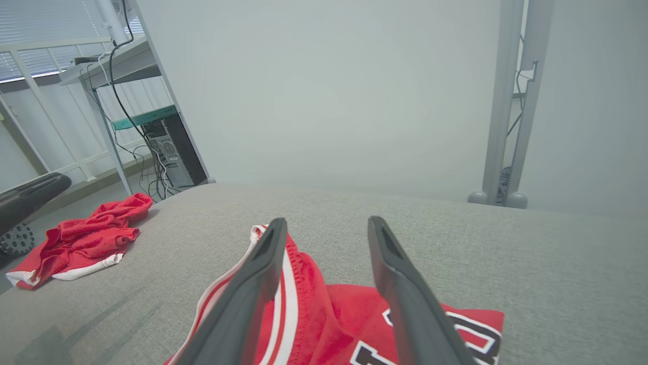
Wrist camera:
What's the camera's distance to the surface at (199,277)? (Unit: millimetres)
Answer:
approx. 280 millimetres
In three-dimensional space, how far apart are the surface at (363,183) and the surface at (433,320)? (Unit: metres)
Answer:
approx. 0.657 metres
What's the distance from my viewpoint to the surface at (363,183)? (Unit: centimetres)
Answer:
approx. 71.0 centimetres
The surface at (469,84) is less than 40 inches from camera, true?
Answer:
yep
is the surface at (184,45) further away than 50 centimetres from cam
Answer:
yep
